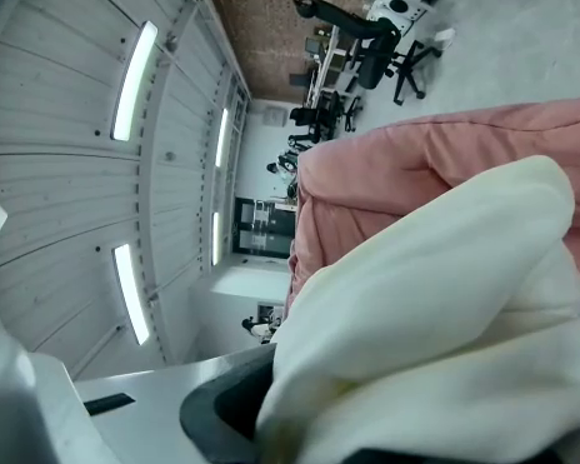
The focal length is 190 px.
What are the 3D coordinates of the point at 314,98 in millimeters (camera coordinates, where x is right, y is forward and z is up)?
(398, 3313, 2612)

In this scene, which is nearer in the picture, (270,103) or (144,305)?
(144,305)

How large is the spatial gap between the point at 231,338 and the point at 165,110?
450.9 centimetres

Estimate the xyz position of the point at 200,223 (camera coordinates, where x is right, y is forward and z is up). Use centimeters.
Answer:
(-205.6, 425.5, 22.5)

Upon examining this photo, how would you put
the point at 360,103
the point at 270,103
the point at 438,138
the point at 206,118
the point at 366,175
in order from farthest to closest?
the point at 270,103
the point at 206,118
the point at 360,103
the point at 366,175
the point at 438,138

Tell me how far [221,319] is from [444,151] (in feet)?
14.952

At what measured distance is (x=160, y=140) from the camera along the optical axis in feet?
8.107

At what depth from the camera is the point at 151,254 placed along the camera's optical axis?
232.8 cm

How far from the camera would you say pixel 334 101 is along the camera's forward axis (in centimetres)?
293.1

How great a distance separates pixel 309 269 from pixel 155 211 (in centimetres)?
306.0

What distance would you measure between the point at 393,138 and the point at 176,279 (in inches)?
156.46

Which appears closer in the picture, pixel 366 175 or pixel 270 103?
pixel 366 175

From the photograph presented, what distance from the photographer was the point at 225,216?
480.8cm

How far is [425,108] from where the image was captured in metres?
1.115

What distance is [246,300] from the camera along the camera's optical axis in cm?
384.2

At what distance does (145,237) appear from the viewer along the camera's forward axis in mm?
2285

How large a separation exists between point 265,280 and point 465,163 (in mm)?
4532

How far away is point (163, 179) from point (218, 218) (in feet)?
4.923

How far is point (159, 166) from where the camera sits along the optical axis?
257.6 cm

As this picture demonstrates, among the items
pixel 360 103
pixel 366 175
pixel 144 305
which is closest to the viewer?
pixel 366 175

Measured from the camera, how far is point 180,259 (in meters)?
3.479

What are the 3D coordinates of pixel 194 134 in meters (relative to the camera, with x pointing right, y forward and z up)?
(-1.843, 3.341, 1.866)

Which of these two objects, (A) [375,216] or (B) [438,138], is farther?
(A) [375,216]
